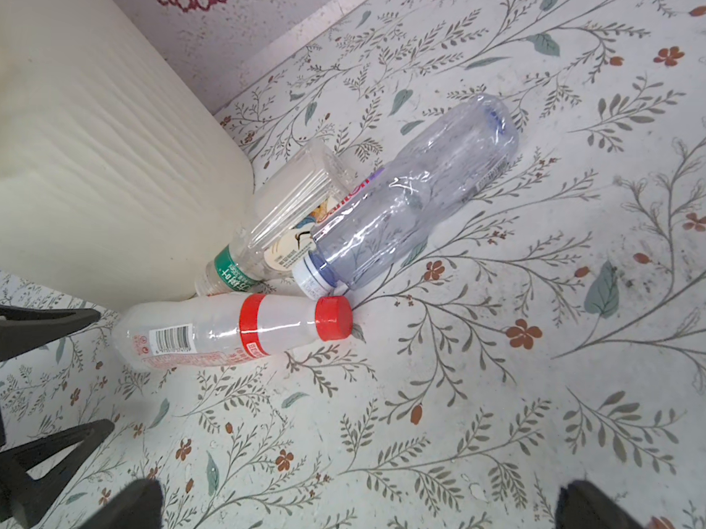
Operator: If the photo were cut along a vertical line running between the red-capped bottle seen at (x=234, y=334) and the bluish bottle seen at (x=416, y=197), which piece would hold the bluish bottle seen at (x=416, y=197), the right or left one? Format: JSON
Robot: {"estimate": "right"}
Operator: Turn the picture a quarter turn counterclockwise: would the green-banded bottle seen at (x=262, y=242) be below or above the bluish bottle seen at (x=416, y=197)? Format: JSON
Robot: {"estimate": "below"}
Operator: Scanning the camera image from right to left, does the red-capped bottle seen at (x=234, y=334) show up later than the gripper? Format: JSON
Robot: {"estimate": "yes"}
